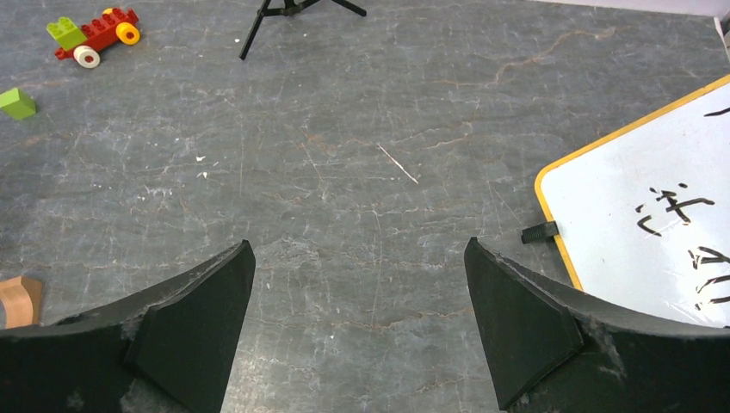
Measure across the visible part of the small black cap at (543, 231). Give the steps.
Real span ≈ 3.2 cm
Edges: (522, 238), (557, 227)
Apparent span = √((557 - 522)² + (238 - 227)²) = 37 px
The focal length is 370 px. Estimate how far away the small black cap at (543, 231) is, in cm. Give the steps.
Depth = focal length · real span / apparent span = 370 · 3.2 / 37 = 32.0 cm
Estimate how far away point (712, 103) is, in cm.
28.3
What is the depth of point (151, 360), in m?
0.08
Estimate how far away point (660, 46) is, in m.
0.47
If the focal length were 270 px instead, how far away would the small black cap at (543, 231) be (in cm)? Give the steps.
Depth = focal length · real span / apparent span = 270 · 3.2 / 37 = 23.4 cm
